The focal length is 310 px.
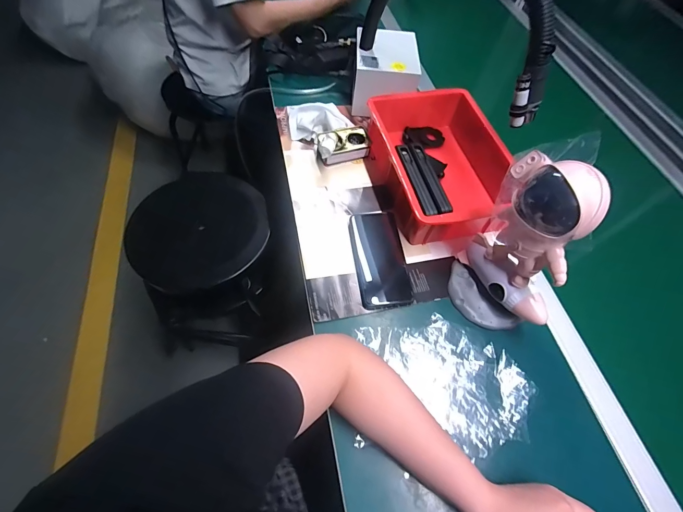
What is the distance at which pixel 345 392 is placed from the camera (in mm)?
360

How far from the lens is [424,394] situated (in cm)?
41.7

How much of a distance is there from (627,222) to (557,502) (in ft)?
2.703

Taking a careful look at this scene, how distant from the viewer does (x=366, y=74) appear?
0.590m

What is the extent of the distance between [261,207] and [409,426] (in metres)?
0.533

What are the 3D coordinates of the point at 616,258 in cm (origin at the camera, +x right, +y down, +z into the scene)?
(77.3, 0.7, 88.5)

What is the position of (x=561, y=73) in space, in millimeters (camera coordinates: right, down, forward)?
(544, -450, 777)

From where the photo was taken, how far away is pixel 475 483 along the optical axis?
32.9 centimetres

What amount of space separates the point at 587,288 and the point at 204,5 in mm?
1302

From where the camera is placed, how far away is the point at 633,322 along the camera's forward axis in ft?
2.773

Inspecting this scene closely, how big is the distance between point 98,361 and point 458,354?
56.13 inches

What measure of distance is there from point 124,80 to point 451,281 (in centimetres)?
145.8

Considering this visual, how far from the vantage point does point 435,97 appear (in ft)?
1.951

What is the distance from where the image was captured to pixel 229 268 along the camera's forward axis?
0.669m

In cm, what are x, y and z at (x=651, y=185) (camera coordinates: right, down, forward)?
(73.7, -16.7, 74.9)

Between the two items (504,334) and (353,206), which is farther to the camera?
(353,206)

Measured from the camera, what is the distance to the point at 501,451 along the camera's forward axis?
1.267 feet

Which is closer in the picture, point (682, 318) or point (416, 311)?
point (416, 311)

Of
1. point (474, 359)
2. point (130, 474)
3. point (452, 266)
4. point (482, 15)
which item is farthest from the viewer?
point (482, 15)

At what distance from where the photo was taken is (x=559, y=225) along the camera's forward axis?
33.3 cm

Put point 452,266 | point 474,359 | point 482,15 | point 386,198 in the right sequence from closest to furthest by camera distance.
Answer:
point 474,359
point 452,266
point 386,198
point 482,15

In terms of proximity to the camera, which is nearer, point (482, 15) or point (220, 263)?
point (220, 263)

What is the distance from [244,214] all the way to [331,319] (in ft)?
1.202
